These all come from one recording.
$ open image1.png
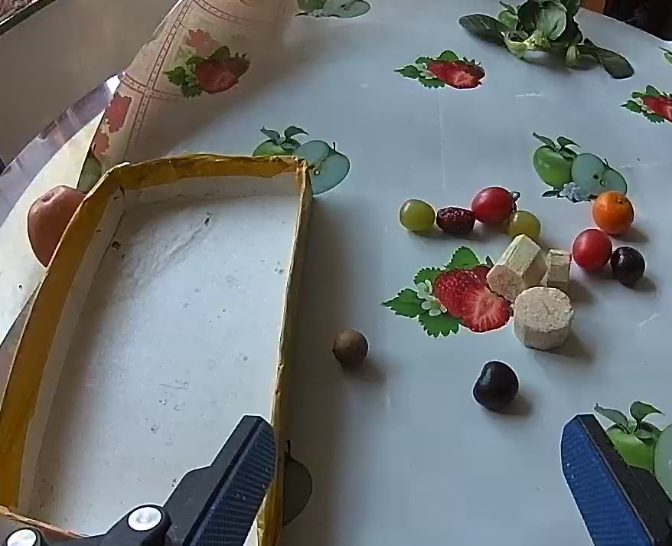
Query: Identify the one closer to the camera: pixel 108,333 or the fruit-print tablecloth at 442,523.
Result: fruit-print tablecloth at 442,523
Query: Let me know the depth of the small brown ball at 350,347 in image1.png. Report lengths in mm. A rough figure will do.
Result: 275
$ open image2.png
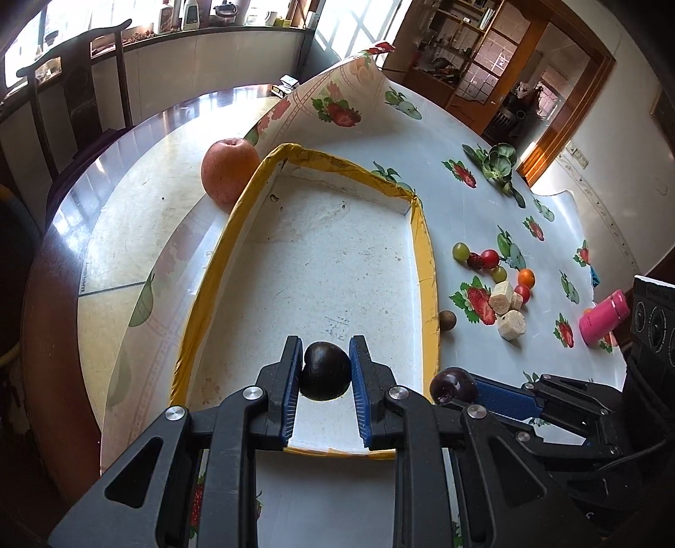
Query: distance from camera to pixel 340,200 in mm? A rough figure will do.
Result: 310
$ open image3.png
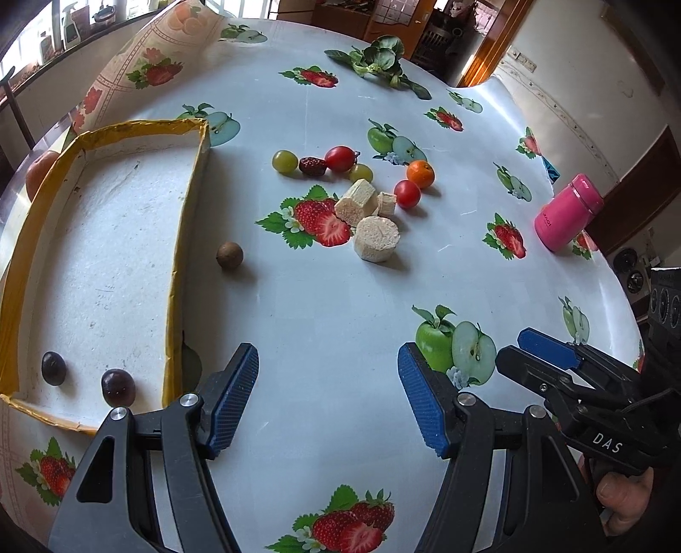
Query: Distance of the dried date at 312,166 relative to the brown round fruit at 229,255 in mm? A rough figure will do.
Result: 130
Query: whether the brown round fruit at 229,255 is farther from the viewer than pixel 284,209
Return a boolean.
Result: False
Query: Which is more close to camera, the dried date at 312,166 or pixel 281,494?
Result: pixel 281,494
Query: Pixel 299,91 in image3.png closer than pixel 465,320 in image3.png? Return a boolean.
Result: False
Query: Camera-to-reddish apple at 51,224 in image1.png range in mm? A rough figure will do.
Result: 341
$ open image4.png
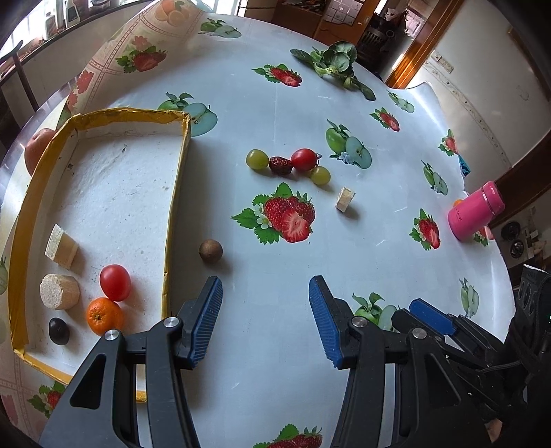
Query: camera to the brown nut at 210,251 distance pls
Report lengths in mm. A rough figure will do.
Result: 177
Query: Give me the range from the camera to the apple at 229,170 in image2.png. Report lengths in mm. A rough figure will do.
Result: 231
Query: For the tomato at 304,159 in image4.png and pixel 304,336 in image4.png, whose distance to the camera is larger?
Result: tomato at 304,159 in image4.png
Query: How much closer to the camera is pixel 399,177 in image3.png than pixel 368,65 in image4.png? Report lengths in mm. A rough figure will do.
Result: 1701
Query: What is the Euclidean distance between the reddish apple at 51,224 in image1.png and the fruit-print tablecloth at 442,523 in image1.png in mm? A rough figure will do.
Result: 360
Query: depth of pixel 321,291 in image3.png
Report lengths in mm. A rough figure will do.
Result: 207
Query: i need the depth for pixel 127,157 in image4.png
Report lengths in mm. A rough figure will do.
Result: 210
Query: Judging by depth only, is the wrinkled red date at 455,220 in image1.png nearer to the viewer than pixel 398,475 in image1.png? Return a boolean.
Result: False
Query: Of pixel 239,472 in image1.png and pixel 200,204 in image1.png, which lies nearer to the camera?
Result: pixel 239,472 in image1.png
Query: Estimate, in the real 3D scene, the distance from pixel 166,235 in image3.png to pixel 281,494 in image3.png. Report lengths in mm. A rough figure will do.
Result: 221
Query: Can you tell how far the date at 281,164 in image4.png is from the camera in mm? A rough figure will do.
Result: 240
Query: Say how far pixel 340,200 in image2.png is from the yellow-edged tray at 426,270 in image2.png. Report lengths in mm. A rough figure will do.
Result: 136
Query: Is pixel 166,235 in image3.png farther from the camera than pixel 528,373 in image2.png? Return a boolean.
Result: False
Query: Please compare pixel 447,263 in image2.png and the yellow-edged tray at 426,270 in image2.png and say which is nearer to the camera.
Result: yellow-edged tray at 426,270 in image2.png
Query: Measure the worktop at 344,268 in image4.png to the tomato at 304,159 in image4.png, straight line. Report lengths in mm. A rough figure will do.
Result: 137
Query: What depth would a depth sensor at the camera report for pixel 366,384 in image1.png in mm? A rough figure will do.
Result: 279
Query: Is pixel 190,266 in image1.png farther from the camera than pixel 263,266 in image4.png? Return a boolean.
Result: True
